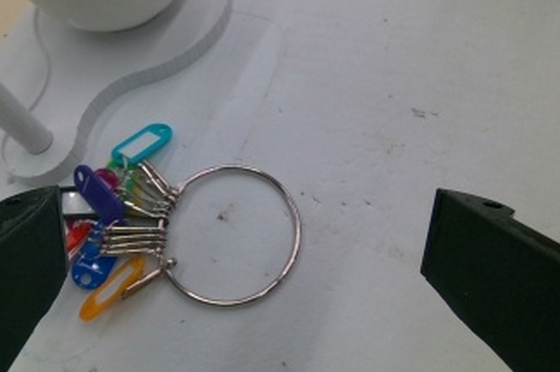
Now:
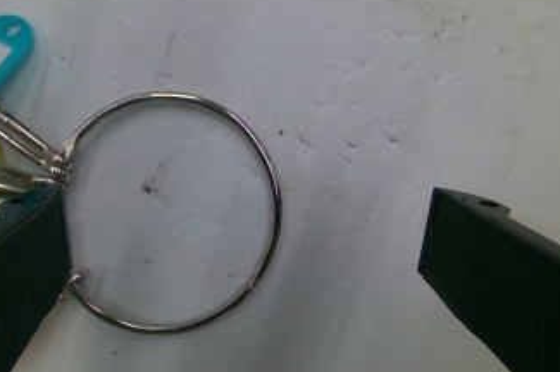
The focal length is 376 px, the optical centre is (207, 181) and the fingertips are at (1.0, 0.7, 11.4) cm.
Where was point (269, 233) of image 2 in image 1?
[292, 249]
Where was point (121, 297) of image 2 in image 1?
[194, 282]
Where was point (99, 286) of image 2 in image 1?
[180, 274]
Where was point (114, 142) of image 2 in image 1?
[205, 190]
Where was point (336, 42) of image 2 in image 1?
[334, 151]
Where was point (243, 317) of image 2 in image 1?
[272, 304]
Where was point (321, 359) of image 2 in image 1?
[324, 340]
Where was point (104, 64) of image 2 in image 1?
[207, 150]
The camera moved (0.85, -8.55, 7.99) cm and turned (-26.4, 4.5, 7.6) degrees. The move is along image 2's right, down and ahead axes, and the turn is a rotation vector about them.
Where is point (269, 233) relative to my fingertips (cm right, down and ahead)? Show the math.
Same point in image 1: (292, 249)
Lens distortion: small
Without the rotation = (292, 249) rotated by (26.4, -4.5, -7.6) degrees = (260, 63)
Shift in y = 63 − 233 = -170 px
Pixels from centre = 63 − 181 = -118 px
Depth = (focal length × move down − pixels from centre × move ahead) / shift = (376 × (-8.55) − (-118) × 7.99) / (-170) = (-3214.8 − (-942.82)) / (-170) = -2271.98 / (-170) = 13.4 cm
Right of the camera = (x − centre x) × depth / focal length = (269 − 207) × 13.4 / 376 = 2.2 cm
Down from the camera = (y − centre y) × depth / focal length = (233 − 181) × 13.4 / 376 = 1.9 cm
From the fingertips = (right, down, depth) − fingertips = (2.2, 1.9, 13.4) − (1.0, 0.7, 11.4) = (1.2, 1.2, 2.0) cm
Between the fingers? no
